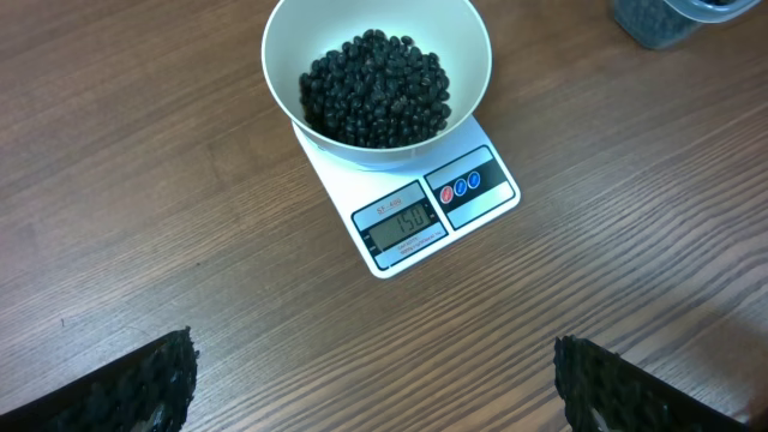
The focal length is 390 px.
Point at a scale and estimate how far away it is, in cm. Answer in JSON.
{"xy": [414, 205], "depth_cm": 33.6}
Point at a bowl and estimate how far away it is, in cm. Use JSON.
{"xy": [310, 24], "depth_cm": 31.9}
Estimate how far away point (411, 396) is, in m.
0.31
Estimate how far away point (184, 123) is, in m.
0.37
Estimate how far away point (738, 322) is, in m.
0.34
